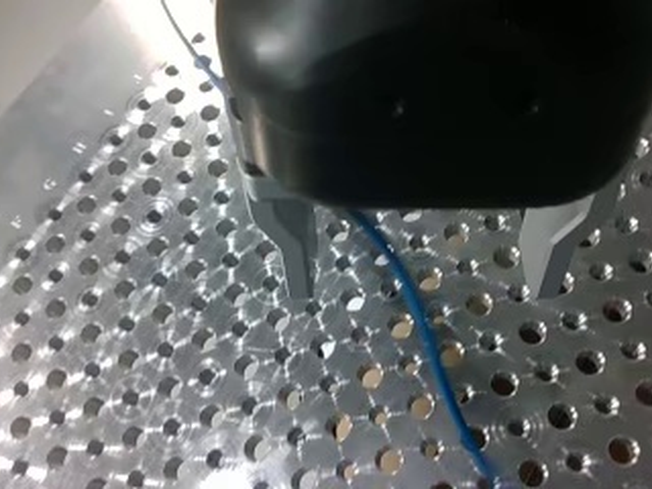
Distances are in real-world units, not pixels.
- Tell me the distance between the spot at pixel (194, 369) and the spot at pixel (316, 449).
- 2 in
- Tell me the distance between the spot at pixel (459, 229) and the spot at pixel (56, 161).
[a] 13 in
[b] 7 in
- b
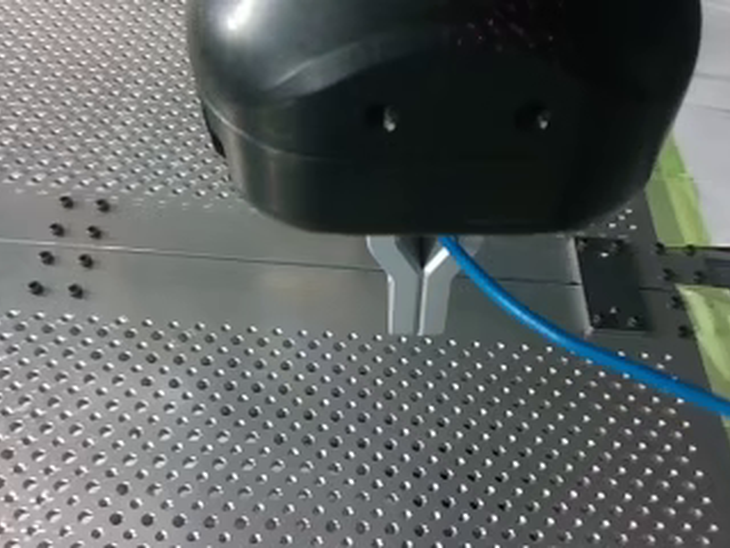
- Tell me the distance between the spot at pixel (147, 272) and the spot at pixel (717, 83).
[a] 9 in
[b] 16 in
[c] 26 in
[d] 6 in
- c
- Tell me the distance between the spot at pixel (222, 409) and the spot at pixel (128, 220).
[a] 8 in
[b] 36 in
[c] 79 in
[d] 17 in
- a
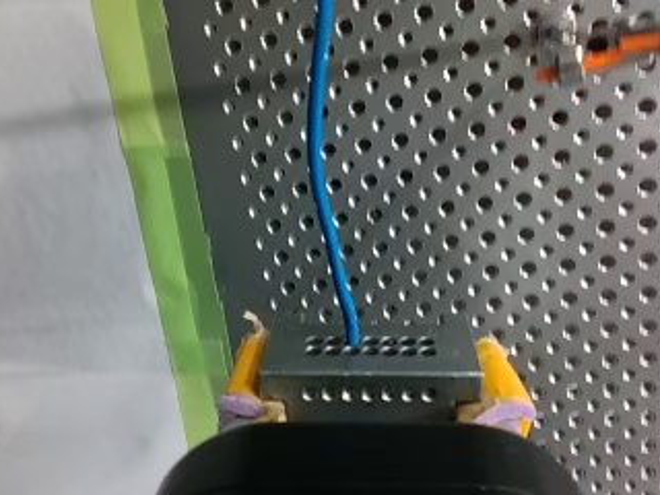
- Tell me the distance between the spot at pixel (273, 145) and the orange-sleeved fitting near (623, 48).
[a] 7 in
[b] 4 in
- a
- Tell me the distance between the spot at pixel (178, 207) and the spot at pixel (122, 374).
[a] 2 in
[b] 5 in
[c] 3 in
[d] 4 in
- b
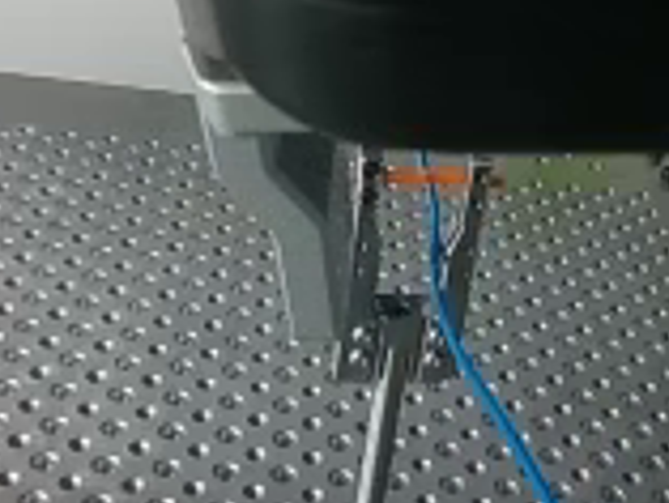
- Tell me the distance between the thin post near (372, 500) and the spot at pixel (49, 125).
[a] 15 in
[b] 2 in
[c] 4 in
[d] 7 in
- a
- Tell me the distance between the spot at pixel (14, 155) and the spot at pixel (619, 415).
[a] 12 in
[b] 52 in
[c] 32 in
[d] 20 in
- a
